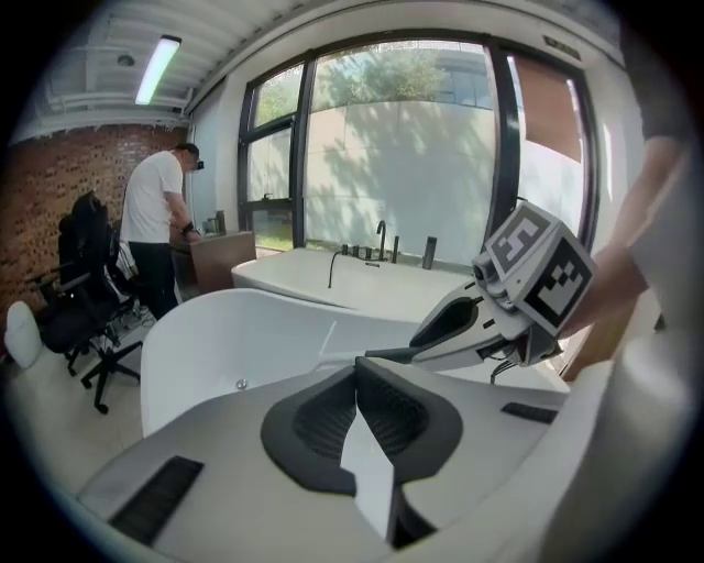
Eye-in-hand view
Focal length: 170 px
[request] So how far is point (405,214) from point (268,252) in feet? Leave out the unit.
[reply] 5.5
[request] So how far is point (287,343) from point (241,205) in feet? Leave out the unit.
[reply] 6.9
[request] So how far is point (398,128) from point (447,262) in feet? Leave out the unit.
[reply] 3.8
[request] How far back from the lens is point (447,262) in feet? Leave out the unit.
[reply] 4.0
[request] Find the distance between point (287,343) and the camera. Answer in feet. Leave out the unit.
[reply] 2.2
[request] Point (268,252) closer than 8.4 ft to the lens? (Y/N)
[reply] Y.
